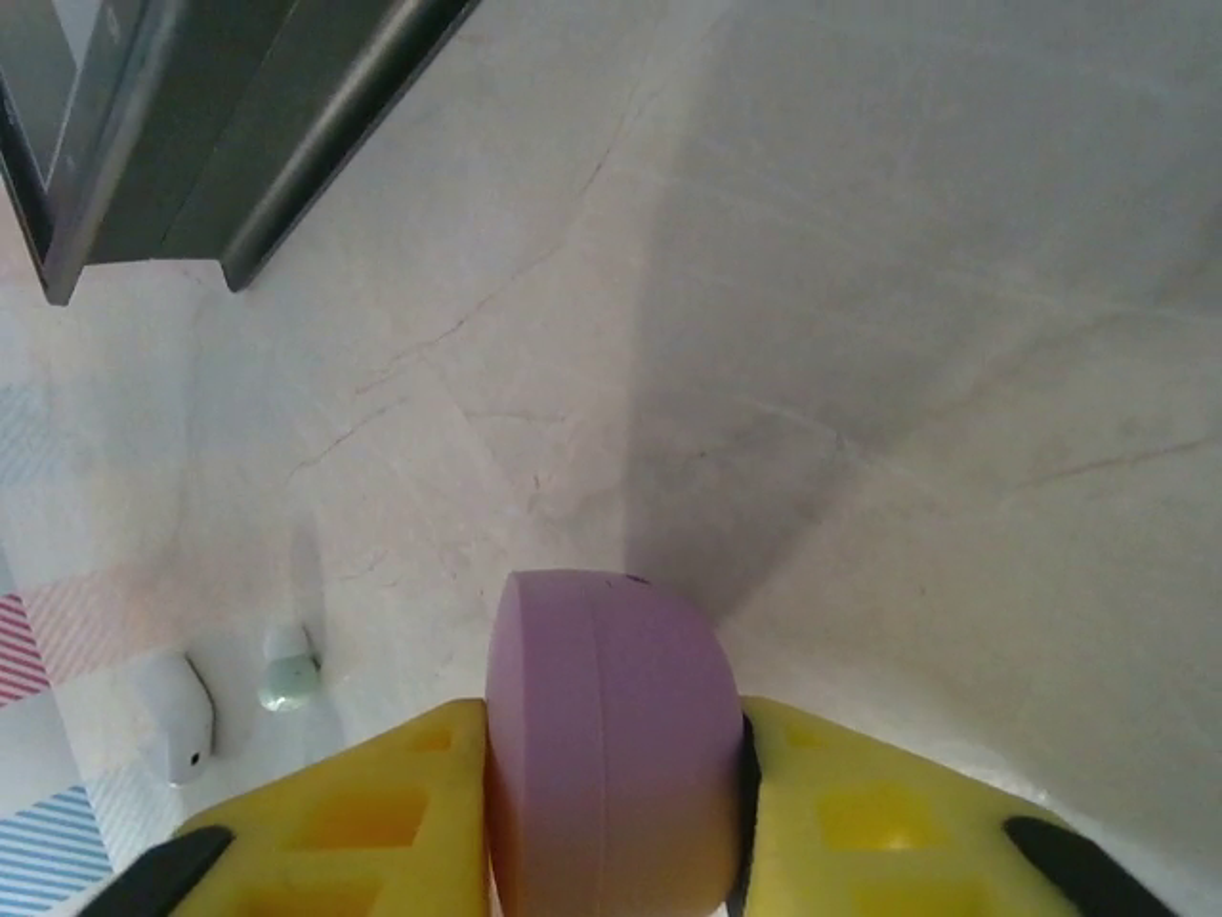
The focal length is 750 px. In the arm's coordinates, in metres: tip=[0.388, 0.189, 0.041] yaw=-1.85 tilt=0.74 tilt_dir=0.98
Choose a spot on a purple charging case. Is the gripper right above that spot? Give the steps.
Purple charging case: pixel (611, 736)
Where the gripper would land: (737, 656)
Gap right in the picture ≈ 0.010 m, ignoring height (the point only appears left of the landing spot because of the viewpoint)
Gap up in the picture ≈ 0.013 m, ignoring height (the point only appears below the landing spot because of the viewpoint)
Picture right, in the arm's axes = (cos(yaw), sin(yaw)) = (cos(-1.85), sin(-1.85)) = (-0.276, -0.961)
Picture up, in the arm's axes = (-sin(yaw), cos(yaw)) = (0.961, -0.276)
Move = gap right × picture right + gap up × picture up = 0.010 × (-0.276, -0.961) + 0.013 × (0.961, -0.276) = (0.010, -0.013) m
New position = tip + move = (0.388, 0.189) + (0.010, -0.013) = (0.398, 0.176) m
Length of the move = √(0.010² + (-0.013)²) = 0.016 m
Lined up (within 0.02 m)? 0.016 < 0.02, so yes
